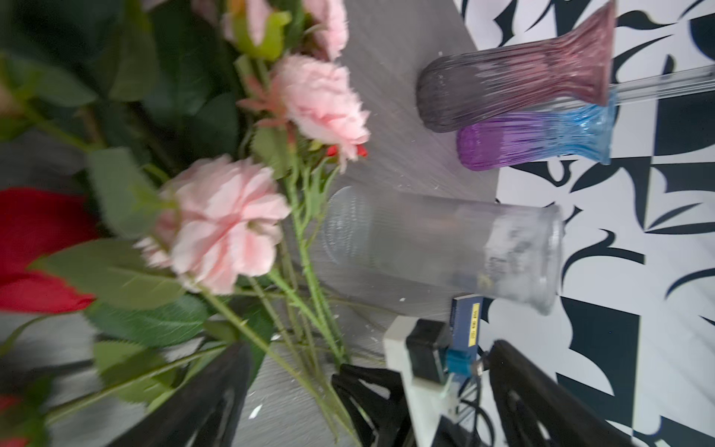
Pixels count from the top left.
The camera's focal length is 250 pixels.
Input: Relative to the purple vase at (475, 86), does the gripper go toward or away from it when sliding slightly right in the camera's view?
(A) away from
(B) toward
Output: (B) toward
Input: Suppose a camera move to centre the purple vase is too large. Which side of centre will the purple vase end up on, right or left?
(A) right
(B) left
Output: (B) left
